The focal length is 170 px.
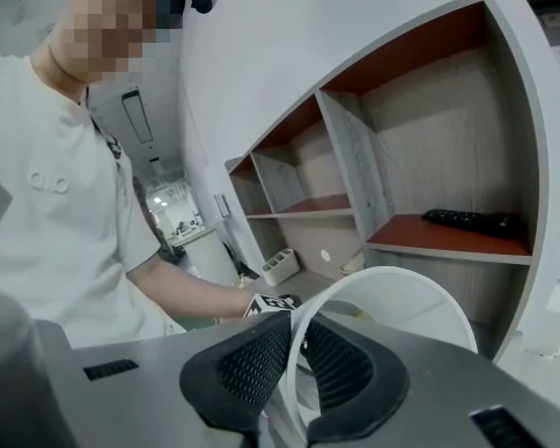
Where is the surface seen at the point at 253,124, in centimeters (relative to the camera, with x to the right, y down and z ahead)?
(-12.3, -43.5, 71.3)

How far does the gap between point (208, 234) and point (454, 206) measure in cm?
143.3

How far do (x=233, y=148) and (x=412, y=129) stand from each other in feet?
3.206

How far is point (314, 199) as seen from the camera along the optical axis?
1.799 ft

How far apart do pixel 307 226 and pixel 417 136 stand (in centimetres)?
49.6

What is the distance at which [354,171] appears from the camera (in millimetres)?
279

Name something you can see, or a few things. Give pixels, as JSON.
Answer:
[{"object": "lampshade", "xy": [400, 302]}, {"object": "remote", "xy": [474, 222]}]

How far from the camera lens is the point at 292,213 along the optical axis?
1.550 feet

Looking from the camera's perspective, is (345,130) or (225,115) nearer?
(345,130)

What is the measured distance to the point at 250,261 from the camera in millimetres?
1870

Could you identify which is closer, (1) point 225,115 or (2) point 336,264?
(2) point 336,264

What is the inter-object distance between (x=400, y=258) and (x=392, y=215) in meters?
0.118

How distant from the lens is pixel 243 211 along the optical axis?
84.6 cm

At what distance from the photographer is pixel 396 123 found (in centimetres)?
26.3

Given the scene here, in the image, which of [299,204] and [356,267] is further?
[299,204]

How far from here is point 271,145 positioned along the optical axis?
0.531 meters

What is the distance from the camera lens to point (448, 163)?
21.3cm

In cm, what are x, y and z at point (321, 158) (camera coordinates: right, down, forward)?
(11.5, -19.1, 47.6)
